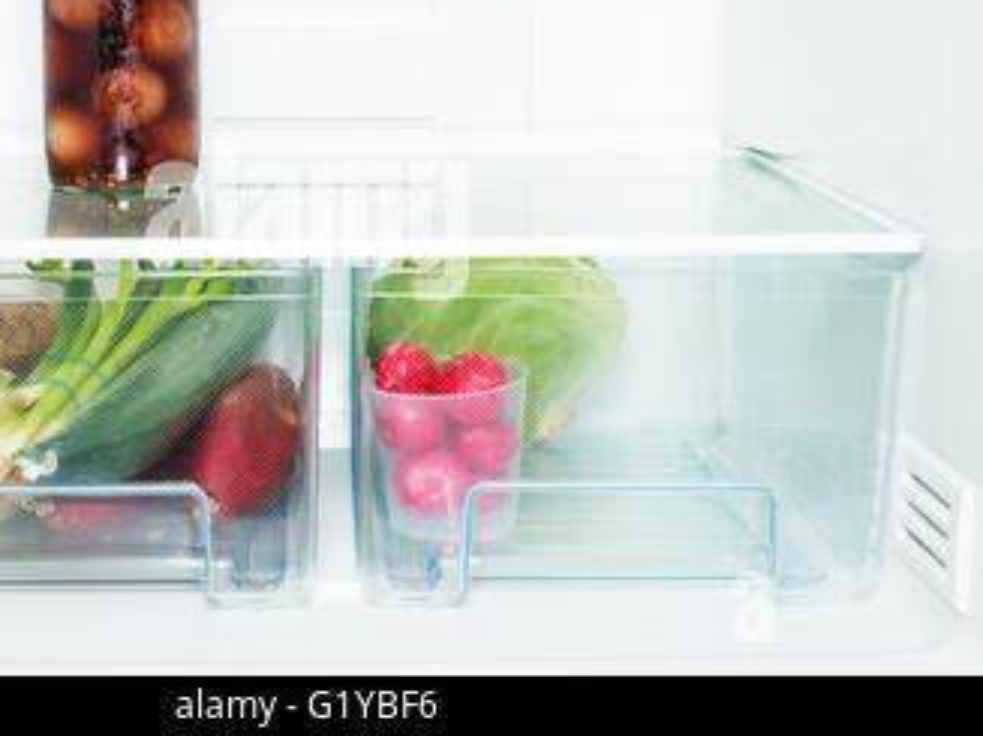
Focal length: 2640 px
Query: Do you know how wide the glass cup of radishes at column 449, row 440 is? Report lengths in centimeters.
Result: 6.8 cm
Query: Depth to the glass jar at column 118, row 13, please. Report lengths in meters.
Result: 1.323 m
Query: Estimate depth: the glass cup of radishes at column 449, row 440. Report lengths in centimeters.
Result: 123.4 cm
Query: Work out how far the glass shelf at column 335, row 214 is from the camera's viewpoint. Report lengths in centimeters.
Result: 125.9 cm
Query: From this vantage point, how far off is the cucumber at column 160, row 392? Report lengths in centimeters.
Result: 121.7 cm
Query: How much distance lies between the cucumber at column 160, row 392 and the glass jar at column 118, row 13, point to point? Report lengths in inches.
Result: 8.4 in
